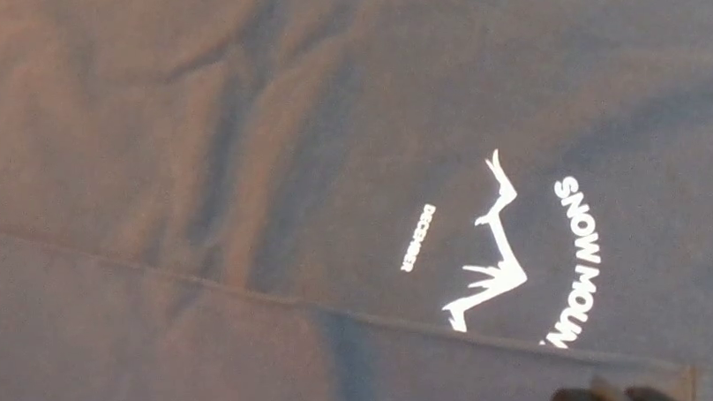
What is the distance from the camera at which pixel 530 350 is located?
0.311m

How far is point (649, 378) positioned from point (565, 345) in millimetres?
33

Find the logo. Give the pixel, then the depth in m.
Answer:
(507, 261), 0.317 m

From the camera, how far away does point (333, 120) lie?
0.332m

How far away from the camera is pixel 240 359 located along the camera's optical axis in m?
0.310

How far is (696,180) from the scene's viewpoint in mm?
327

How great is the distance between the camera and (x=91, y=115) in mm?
333

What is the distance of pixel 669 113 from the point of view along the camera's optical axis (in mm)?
332

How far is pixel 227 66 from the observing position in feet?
1.112

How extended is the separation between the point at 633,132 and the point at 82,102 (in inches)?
8.90

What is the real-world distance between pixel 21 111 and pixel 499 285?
0.686 feet

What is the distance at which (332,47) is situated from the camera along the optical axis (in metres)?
0.341

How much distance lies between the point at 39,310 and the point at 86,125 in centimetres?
7.9

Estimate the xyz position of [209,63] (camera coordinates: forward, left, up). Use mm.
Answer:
(339, 62, 58)

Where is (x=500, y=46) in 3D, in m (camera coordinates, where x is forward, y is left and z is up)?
(0.338, -0.059, 0.063)
